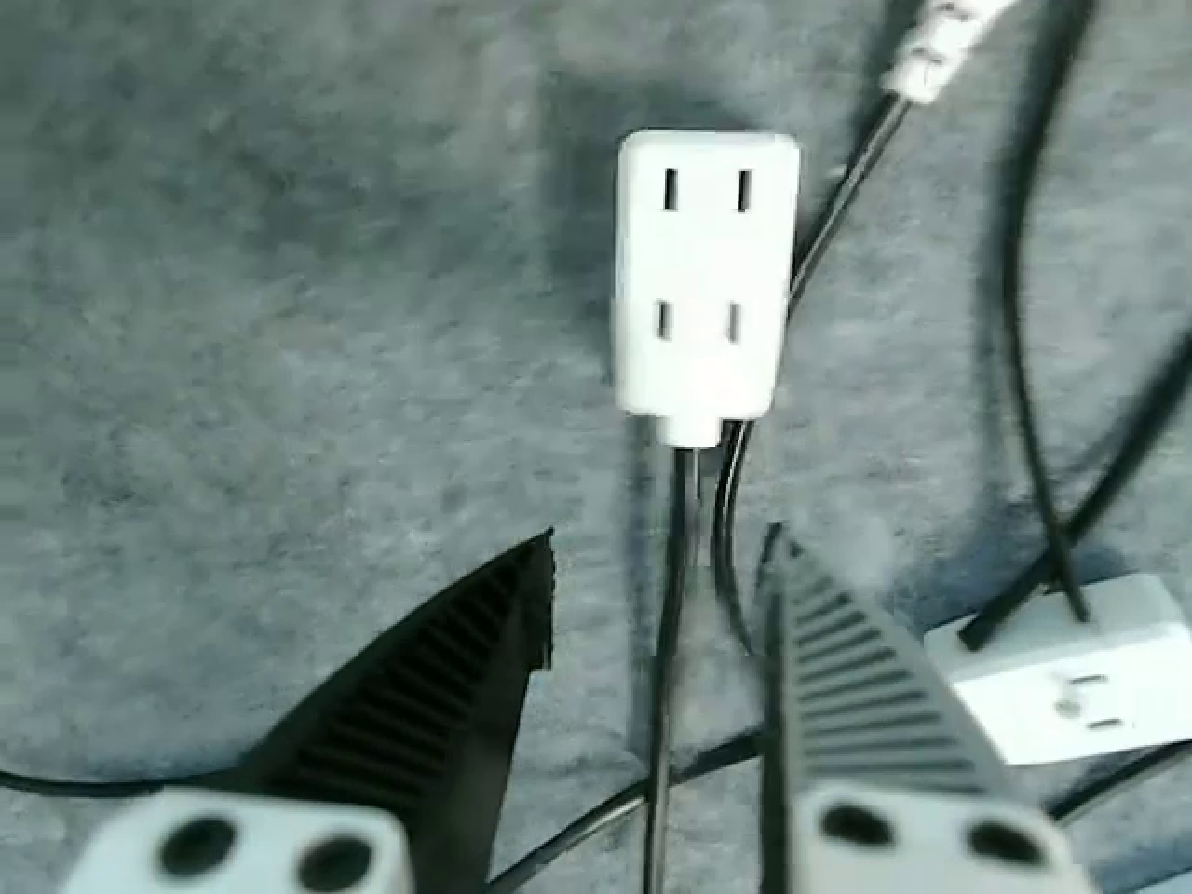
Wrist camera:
Physically, the plug located at <704, 196> is about 5.5 centimetres in length.
To fit around the plug located at <704, 196>, the fingers should spread 3.0 centimetres.
The camera sees the plug located at <704, 196> at a depth of 14.2 centimetres.
